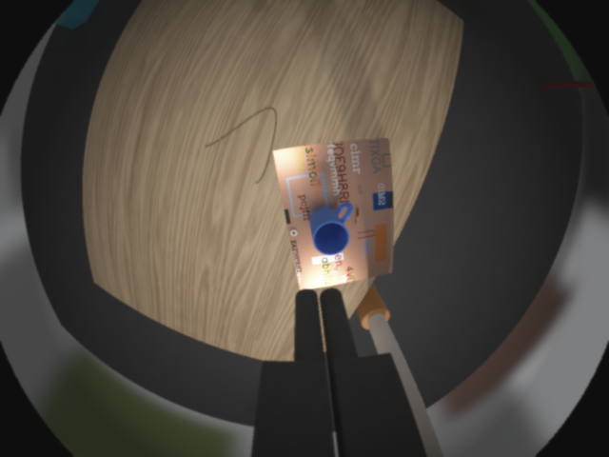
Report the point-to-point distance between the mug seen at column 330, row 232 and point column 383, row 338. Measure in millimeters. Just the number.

303

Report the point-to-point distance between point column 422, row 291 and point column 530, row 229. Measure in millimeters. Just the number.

1681

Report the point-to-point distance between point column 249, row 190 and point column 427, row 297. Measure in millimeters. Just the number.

1594

